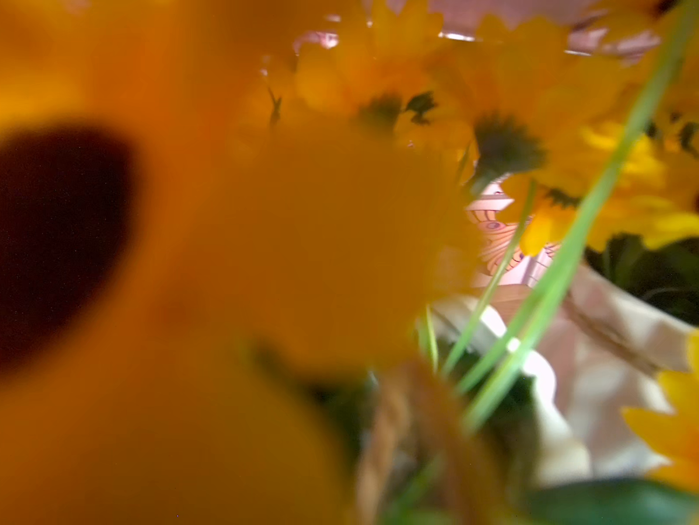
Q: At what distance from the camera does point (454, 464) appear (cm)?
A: 5 cm.
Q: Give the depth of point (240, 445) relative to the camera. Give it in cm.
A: 5 cm.
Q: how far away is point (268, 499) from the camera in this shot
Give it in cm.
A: 5 cm.
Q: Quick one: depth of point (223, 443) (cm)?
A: 5 cm.
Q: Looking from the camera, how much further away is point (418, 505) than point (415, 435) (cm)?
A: 2 cm.
